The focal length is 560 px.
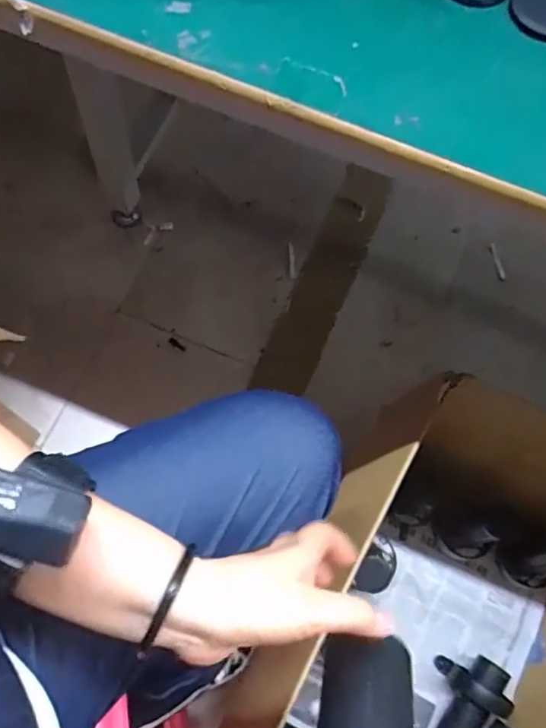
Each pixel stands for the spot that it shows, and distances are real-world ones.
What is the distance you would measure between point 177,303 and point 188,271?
7.0 cm

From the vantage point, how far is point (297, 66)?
0.368 meters

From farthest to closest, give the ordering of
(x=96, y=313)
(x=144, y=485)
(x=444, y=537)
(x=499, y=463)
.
(x=96, y=313), (x=444, y=537), (x=499, y=463), (x=144, y=485)

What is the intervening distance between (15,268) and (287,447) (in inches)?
36.28

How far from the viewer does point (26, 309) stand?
3.746 feet

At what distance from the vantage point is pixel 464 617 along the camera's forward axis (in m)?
0.950

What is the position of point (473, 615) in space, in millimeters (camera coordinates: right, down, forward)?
(347, 438, 953)

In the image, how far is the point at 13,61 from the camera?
112.5 cm

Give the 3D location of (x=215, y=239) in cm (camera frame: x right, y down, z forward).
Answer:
(-12.0, -25.2, 116.3)

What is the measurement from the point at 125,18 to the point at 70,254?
0.879 meters

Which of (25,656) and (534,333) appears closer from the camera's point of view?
(25,656)

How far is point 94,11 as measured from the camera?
0.359 meters

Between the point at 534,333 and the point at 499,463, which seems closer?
the point at 499,463

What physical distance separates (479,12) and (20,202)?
39.36 inches

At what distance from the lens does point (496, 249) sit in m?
1.257

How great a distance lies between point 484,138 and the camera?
394mm

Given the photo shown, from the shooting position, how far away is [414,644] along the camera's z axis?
91.3 cm

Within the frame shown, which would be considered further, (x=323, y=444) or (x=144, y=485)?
(x=323, y=444)

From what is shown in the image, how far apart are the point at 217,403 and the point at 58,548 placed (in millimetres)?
266

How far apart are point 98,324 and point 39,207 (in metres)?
0.266

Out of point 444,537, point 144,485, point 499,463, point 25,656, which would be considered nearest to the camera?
point 25,656

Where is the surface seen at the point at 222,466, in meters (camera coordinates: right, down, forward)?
(-0.039, 0.080, 0.423)

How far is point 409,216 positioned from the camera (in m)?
1.260
